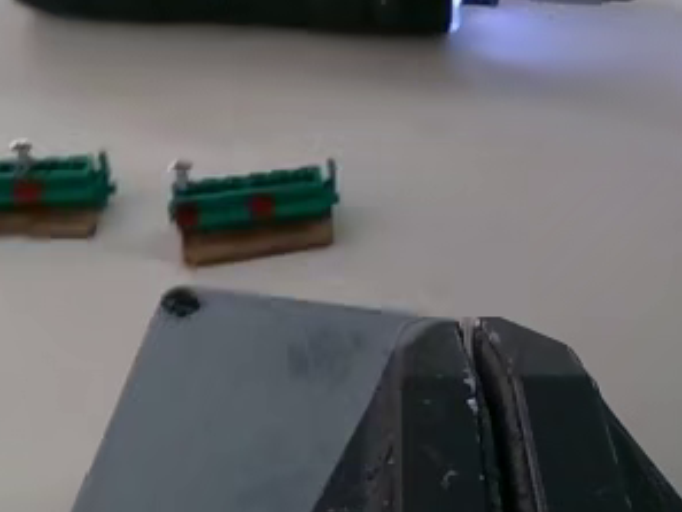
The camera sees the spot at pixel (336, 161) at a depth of 306 mm.
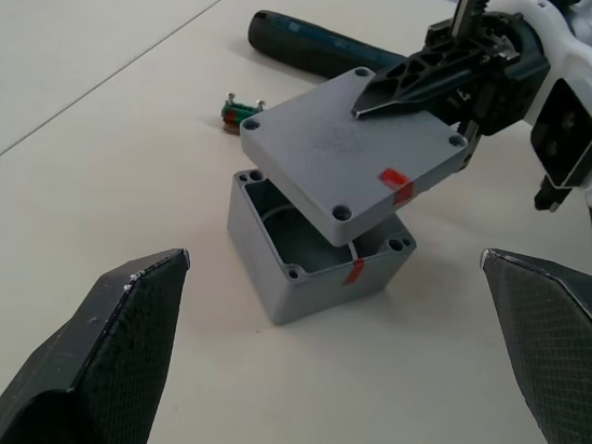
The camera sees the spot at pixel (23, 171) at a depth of 257 mm.
